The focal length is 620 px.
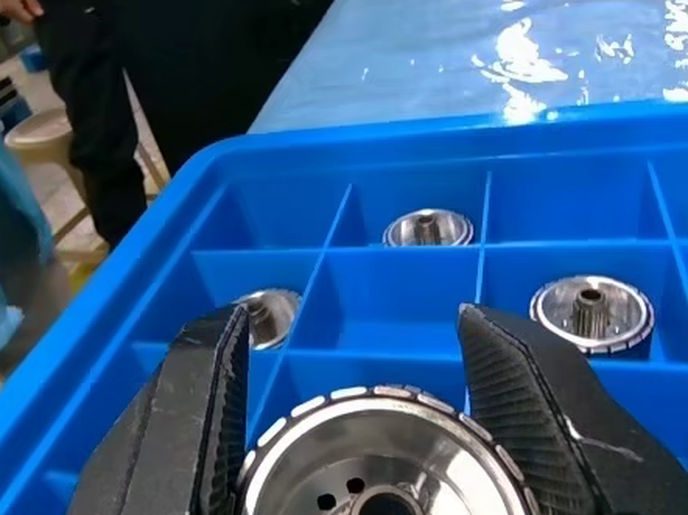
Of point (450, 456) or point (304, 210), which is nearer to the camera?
point (450, 456)

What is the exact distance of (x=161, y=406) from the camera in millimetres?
70

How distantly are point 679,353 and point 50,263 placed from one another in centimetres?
71.8

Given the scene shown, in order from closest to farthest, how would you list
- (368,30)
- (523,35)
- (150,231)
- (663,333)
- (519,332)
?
(519,332) → (663,333) → (150,231) → (523,35) → (368,30)

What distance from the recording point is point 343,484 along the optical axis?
3.07 inches

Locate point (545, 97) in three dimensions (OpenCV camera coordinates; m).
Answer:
(0.117, -0.094, 0.371)

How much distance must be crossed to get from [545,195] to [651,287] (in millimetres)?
55

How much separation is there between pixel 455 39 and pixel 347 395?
0.454 metres

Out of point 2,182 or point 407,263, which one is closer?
point 407,263

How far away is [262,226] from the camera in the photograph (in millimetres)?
270

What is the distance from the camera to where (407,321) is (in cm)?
22.1

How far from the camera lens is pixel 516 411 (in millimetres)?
83

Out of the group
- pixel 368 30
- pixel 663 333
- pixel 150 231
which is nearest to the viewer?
pixel 663 333

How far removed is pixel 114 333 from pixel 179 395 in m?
0.139

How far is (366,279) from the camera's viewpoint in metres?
0.218

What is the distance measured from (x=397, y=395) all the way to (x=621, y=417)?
2.6cm

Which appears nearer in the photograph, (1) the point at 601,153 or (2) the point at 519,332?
(2) the point at 519,332

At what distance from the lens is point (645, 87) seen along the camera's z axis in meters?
0.356

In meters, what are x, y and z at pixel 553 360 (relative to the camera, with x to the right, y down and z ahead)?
(0.027, 0.013, 0.082)

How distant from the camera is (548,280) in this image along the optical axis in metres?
0.202

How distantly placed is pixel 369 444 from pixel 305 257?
14.2cm

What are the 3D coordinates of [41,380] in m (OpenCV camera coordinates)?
(-0.088, 0.036, 0.170)

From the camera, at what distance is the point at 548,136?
225 millimetres
